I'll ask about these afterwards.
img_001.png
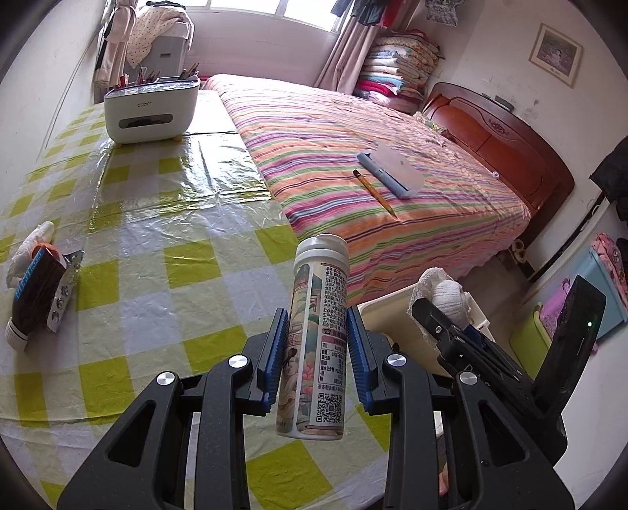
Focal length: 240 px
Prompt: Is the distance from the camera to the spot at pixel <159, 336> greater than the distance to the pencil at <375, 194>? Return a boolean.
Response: False

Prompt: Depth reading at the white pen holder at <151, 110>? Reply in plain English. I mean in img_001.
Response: The range from the camera to the white pen holder at <151, 110> is 30.3 cm.

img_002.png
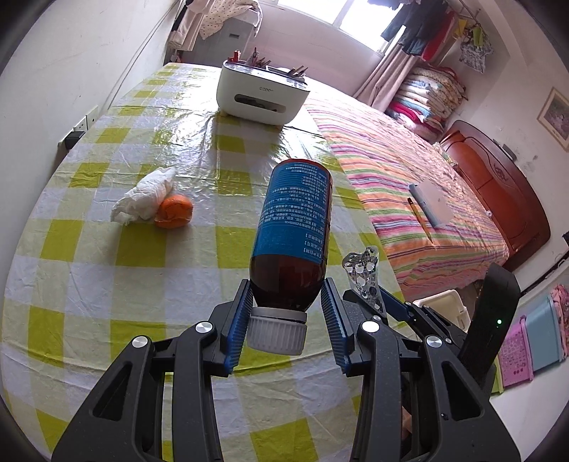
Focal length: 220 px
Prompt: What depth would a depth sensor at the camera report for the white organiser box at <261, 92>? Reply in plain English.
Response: In camera coordinates, the white organiser box at <261, 92> has a depth of 38.1 cm.

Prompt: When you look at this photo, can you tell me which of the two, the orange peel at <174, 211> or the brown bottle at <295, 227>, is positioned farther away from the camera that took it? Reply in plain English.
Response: Of the orange peel at <174, 211> and the brown bottle at <295, 227>, the one sitting further away is the orange peel.

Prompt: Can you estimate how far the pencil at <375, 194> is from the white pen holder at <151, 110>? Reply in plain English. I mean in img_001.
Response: distance from the white pen holder at <151, 110> to the pencil at <375, 194> is roughly 45.5 cm

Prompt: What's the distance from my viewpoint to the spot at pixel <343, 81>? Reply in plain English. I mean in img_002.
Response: From where the picture was taken, the spot at pixel <343, 81> is about 227.4 cm away.

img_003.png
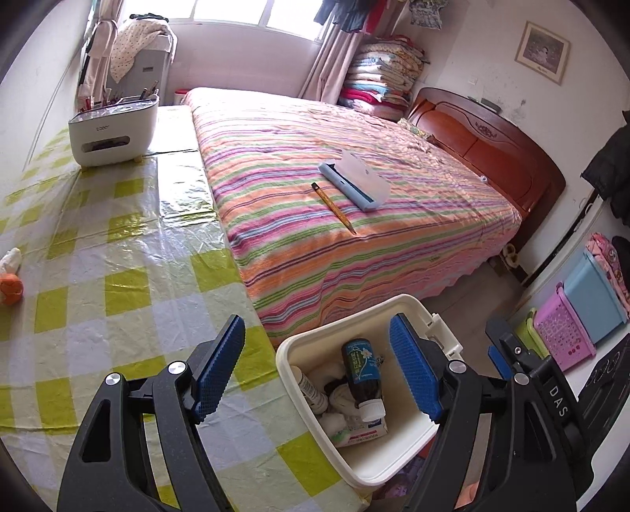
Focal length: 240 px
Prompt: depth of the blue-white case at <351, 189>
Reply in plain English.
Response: The camera sees the blue-white case at <351, 189> at a depth of 45.1 cm.

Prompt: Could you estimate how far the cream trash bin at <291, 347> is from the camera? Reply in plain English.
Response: Measured from the camera, the cream trash bin at <291, 347> is 21.5 cm away.

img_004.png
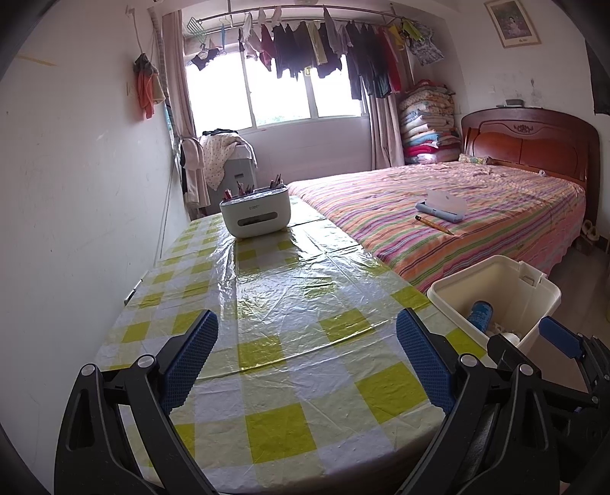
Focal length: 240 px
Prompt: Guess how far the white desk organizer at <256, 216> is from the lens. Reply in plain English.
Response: The image puts the white desk organizer at <256, 216> at a depth of 63.9 cm.

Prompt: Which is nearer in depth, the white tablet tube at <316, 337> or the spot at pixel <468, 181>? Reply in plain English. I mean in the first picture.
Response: Depth-wise, of the white tablet tube at <316, 337> and the spot at pixel <468, 181>, the nearer is the white tablet tube at <316, 337>.

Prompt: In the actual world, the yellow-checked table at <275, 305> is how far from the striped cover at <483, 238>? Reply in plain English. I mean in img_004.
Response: Taking depth into account, the yellow-checked table at <275, 305> and the striped cover at <483, 238> are 50.9 cm apart.

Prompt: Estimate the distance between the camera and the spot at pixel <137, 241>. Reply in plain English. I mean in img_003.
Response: The spot at pixel <137, 241> is at a depth of 24.9 cm.

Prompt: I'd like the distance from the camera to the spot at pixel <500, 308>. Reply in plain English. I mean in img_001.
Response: The camera sees the spot at pixel <500, 308> at a depth of 112.7 cm.

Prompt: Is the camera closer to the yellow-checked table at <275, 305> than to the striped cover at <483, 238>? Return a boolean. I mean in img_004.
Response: True

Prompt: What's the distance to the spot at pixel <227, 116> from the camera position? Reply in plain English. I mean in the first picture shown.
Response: The estimated depth of the spot at pixel <227, 116> from the camera is 54.3 cm.

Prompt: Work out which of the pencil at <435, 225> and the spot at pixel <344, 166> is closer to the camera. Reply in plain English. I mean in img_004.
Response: Of the two, the pencil at <435, 225> and the spot at pixel <344, 166>, the one nearest the camera is the pencil at <435, 225>.

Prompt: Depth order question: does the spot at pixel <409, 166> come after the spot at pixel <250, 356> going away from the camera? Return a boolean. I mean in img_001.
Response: True

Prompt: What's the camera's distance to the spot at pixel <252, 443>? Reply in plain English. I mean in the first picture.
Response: The spot at pixel <252, 443> sits 13.9 cm from the camera.

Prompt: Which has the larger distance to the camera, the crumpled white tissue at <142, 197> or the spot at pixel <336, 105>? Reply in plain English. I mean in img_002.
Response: Comparing the crumpled white tissue at <142, 197> with the spot at pixel <336, 105>, the object at greater depth is the spot at pixel <336, 105>.

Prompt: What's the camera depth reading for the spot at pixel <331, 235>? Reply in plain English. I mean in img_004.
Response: From the lens, the spot at pixel <331, 235> is about 59.5 cm away.

